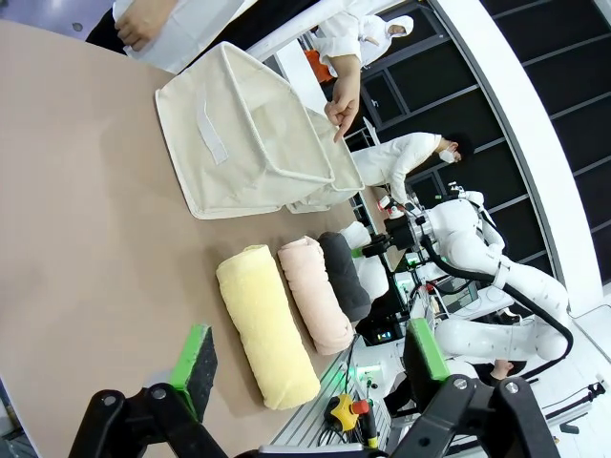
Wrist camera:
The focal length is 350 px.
which one closer to camera, the point at [426, 26] or the yellow towel at [267, 323]? -> The yellow towel at [267, 323], by the look of it.
Looking at this photo, what's the depth of the point at [124, 217] (cm)? A rough figure will do. -> 35cm, roughly.
farther from camera: the point at [368, 200] or the point at [74, 32]? -> The point at [368, 200], by depth.
For this image, is the point at [53, 379] less than 10cm away from the camera? True or false? -> false
Tell me how far it is between the point at [166, 116] and the yellow towel at [267, 323]. Report lengths in cm. A rough figure will do. -> It comes to 33cm.
Distance between the point at [426, 26] and the point at [124, 217] please
Report lengths in cm. A rough figure will do. -> Around 506cm, point to point.
